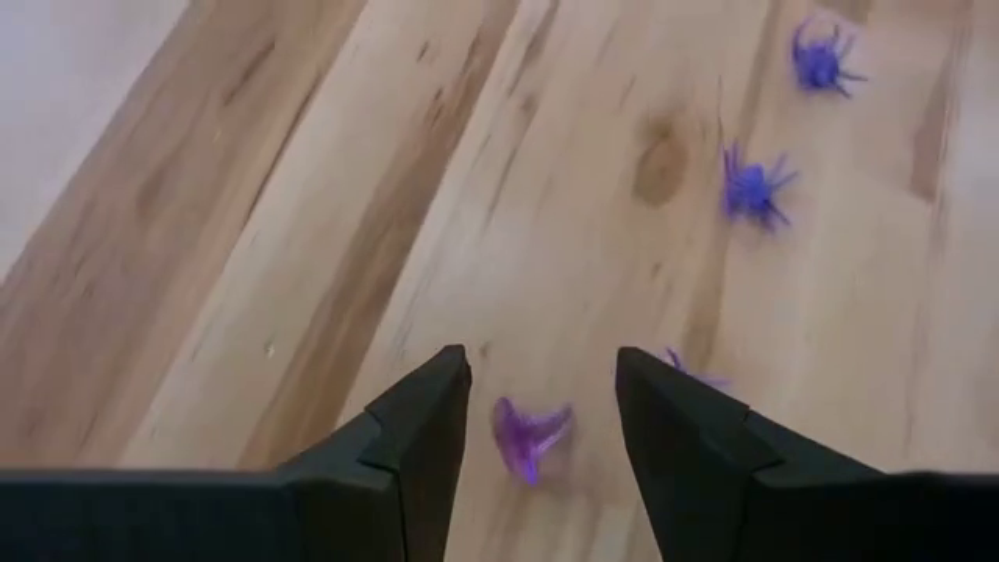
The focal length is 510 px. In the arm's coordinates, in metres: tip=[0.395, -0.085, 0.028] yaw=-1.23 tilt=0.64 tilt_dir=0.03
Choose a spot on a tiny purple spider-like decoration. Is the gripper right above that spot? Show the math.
Tiny purple spider-like decoration: pixel (525, 434)
Going straight down, the gripper lands at: (511, 383)
Error right in the picture ≈ 0.004 m
Error up in the picture ≈ -0.014 m
Picture right, in the arm's axes = (cos(yaw), sin(yaw)) = (cos(-1.23), sin(-1.23)) = (0.334, -0.942)
Picture up, in the arm's axes = (-sin(yaw), cos(yaw)) = (0.942, 0.334)
Move = error right × picture right + error up × picture up = 0.004 × (0.334, -0.942) + (-0.014) × (0.942, 0.334) = (-0.012, -0.008) m
New position = tip + move = (0.395, -0.085) + (-0.012, -0.008) = (0.383, -0.093) m
Distance to move = √((-0.012)² + (-0.008)²) = 0.014 m
Lined up (within 0.02 m)? 0.014 < 0.02, so yes
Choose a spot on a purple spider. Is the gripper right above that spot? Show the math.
Purple spider: pixel (820, 55)
Going straight down, the gripper lands at: (511, 383)
Error right in the picture ≈ 0.124 m
Error up in the picture ≈ 0.127 m
Picture right, in the arm's axes = (cos(yaw), sin(yaw)) = (cos(-1.23), sin(-1.23)) = (0.334, -0.942)
Picture up, in the arm's axes = (-sin(yaw), cos(yaw)) = (0.942, 0.334)
Move = error right × picture right + error up × picture up = 0.124 × (0.334, -0.942) + 0.127 × (0.942, 0.334) = (0.161, -0.074) m
New position = tip + move = (0.395, -0.085) + (0.161, -0.074) = (0.556, -0.159) m
Distance to move = √(0.161² + (-0.074)²) = 0.177 m
Lined up (within 0.02 m)? 0.177 ≥ 0.02, so no
